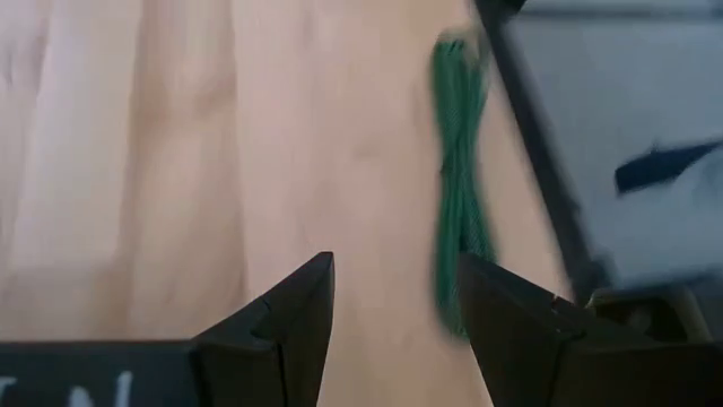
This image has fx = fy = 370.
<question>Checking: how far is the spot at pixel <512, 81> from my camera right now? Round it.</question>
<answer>22 cm or so.</answer>
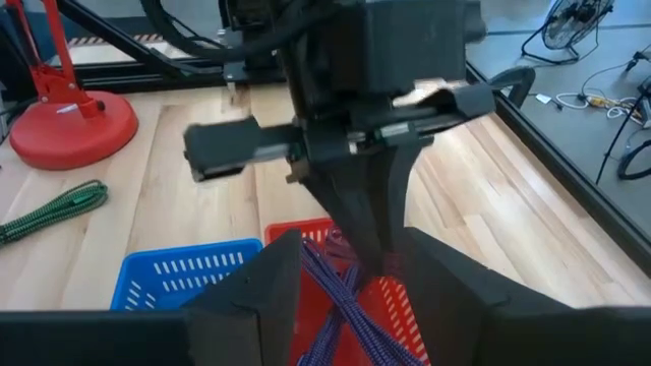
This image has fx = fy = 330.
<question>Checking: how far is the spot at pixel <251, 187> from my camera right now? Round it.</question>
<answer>40 cm or so.</answer>
